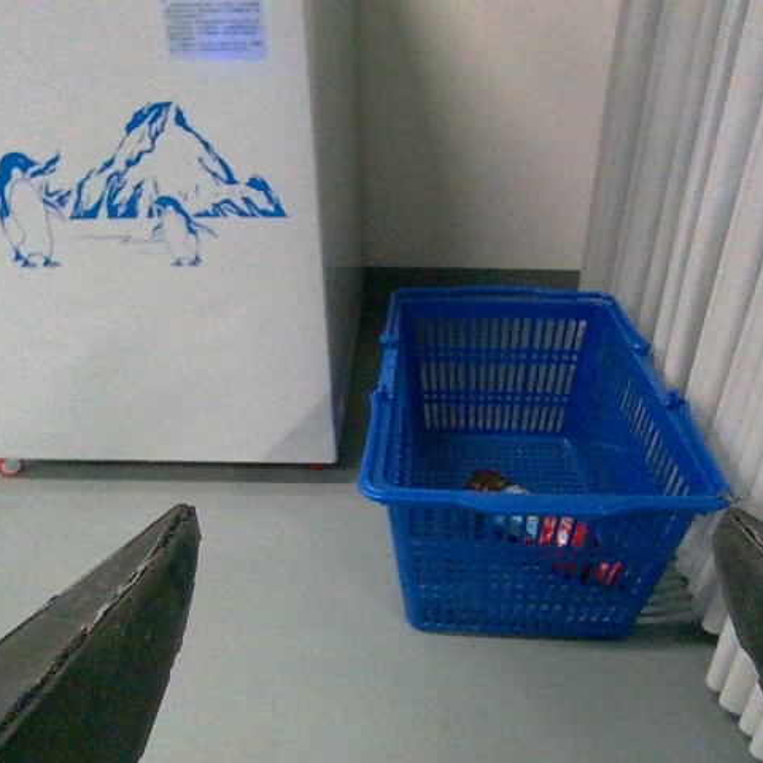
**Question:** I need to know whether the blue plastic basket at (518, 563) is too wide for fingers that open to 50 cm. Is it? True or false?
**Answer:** false

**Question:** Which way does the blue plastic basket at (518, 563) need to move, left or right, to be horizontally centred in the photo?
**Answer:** left

